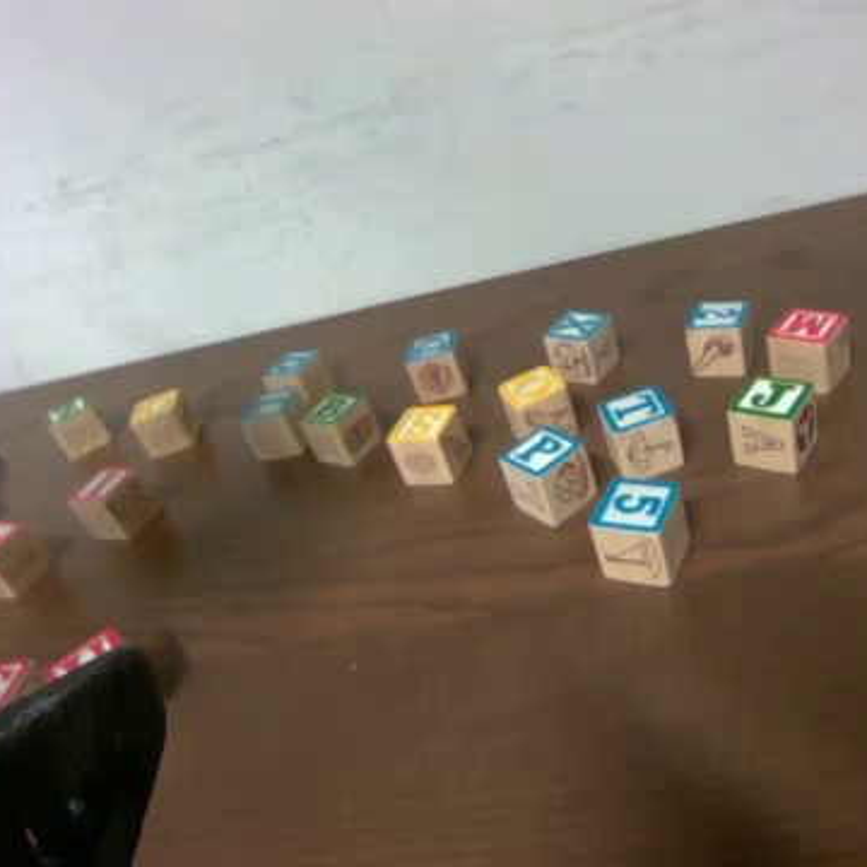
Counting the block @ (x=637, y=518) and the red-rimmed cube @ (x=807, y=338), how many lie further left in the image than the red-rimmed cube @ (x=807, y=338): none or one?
one
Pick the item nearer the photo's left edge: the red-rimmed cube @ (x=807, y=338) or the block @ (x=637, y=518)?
the block
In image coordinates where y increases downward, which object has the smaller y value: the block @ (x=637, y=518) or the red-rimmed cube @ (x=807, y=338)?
the red-rimmed cube
